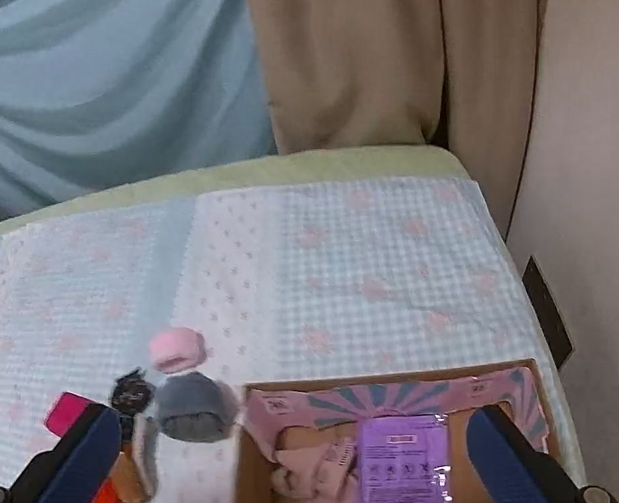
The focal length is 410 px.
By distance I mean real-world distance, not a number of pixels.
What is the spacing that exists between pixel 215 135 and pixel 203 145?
4.5 cm

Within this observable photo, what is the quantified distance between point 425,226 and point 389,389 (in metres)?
0.337

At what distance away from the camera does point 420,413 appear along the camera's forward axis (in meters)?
0.427

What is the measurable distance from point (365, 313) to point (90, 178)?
37.71 inches

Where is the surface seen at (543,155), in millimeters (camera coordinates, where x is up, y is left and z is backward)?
(200, -464, -704)

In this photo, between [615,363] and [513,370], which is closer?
[513,370]

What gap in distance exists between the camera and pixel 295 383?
39.8cm

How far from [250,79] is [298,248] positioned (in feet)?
1.766

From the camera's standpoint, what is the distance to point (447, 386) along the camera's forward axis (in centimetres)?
39.0

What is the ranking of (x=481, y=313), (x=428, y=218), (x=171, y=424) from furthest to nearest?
(x=428, y=218) > (x=481, y=313) > (x=171, y=424)

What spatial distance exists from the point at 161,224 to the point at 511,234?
794 mm

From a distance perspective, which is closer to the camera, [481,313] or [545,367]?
[545,367]

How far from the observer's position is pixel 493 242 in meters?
0.617

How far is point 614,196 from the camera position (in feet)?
1.607

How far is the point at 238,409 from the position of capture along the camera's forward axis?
48.5cm

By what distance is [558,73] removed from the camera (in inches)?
22.95

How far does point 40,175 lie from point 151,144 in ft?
1.303

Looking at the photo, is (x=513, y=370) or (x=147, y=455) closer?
(x=513, y=370)

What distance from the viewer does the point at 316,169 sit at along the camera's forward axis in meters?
0.816

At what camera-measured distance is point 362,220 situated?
27.15 inches

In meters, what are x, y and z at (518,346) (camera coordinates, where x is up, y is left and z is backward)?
(-0.118, -0.277, -0.478)

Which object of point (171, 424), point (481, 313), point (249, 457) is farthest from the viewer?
point (481, 313)

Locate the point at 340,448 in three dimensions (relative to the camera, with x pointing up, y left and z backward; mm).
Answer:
(-212, -35, -406)
